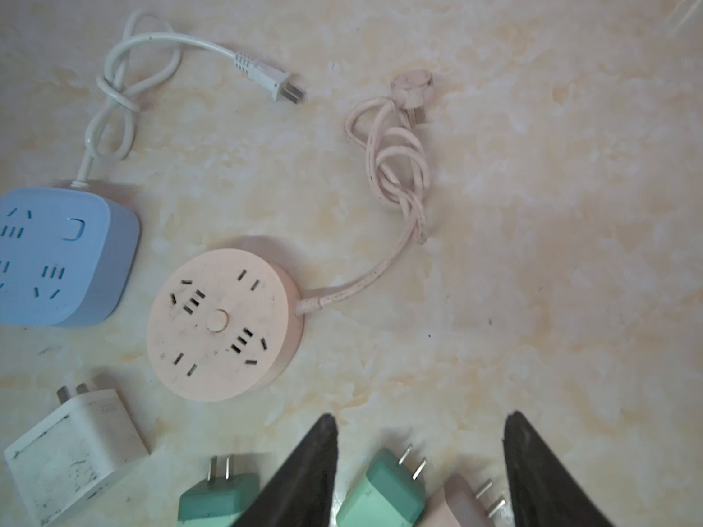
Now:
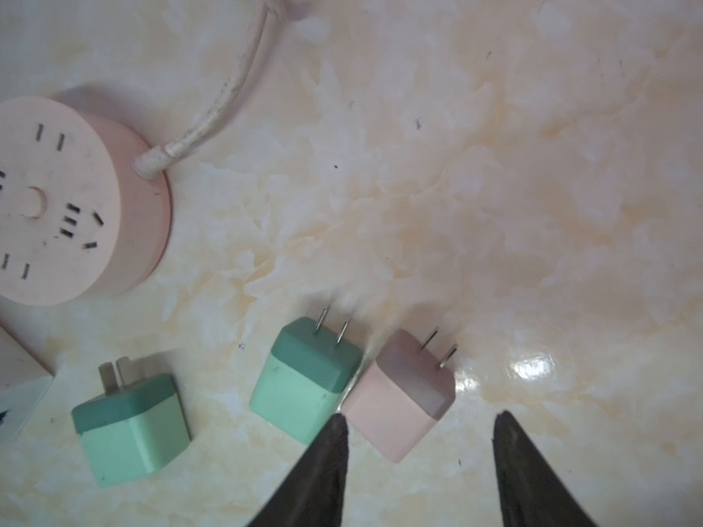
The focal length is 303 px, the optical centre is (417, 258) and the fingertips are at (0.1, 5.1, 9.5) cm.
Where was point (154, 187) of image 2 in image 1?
[299, 322]
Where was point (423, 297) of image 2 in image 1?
[477, 449]
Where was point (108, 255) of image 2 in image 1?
[262, 373]
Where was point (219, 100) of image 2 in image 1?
[367, 279]
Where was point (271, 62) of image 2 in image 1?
[399, 257]
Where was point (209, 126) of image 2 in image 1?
[354, 293]
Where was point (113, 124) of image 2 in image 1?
[284, 273]
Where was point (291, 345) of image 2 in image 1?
[384, 474]
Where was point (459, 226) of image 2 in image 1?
[509, 399]
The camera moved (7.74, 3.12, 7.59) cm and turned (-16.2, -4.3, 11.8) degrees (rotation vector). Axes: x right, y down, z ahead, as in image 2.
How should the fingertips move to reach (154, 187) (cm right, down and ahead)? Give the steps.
Same point in image 1: (299, 322)
Lens distortion: small
With the camera's turn undone = (299, 322) rotated by (16.2, 4.3, -11.8) degrees = (333, 255)
Disparity in x = 333 − 154 = 179 px
Pixels from centre = 333 − 417 = -84 px
Depth = (focal length × move right − pixels from centre × move ahead) / disparity = (303 × 7.74 − (-84) × 7.59) / 179 = (2345.22 − (-637.56)) / 179 = 2982.78 / 179 = 16.7 cm
Right of the camera ≈ -14.5 cm
Down from the camera ≈ -3.7 cm
Offset = (right, down, depth) − fingertips = (-14.5, -3.7, 16.7) − (0.1, 5.1, 9.5) = (-14.6, -8.8, 7.2) cm
Between the fingers? no
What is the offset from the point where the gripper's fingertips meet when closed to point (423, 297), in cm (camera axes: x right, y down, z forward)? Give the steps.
Same point in image 1: (477, 449)
Lens distortion: small
With the camera's turn undone = (477, 449) rotated by (16.2, 4.3, -11.8) degrees = (519, 332)
Disparity in x = 519 − 423 = 96 px
Pixels from centre = 519 − 417 = 102 px
Depth = (focal length × move right − pixels from centre × move ahead) / disparity = (303 × 7.74 − 102 × 7.59) / 96 = (2345.22 − 774.18) / 96 = 1571.04 / 96 = 16.4 cm
Right of the camera = (x − centre x) × depth / focal length = (423 − 417) × 16.4 / 303 = 0.3 cm
Down from the camera = (y − centre y) × depth / focal length = (297 − 258) × 16.4 / 303 = 2.1 cm
Offset = (right, down, depth) − fingertips = (0.3, 2.1, 16.4) − (0.1, 5.1, 9.5) = (0.2, -3.0, 6.9) cm
Between the fingers? no
